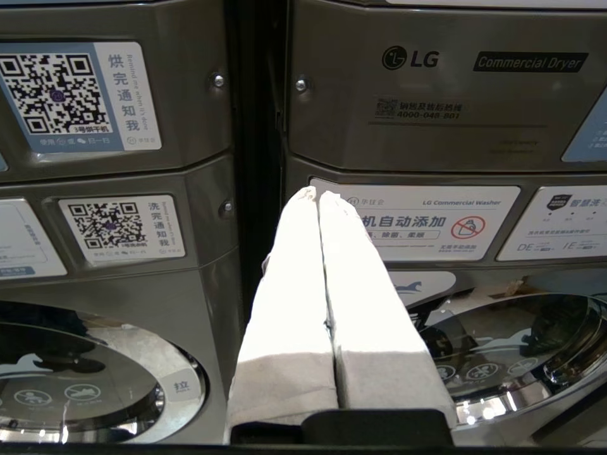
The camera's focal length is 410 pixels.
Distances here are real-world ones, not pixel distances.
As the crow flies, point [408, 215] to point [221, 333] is 30.6 cm.
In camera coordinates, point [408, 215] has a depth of 39.9 cm.
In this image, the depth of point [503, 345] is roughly 66.8 cm.
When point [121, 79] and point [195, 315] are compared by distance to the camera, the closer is point [121, 79].
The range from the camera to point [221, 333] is 55.8 cm.
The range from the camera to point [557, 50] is 28.8 cm.
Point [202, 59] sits 29.4 cm from the camera.
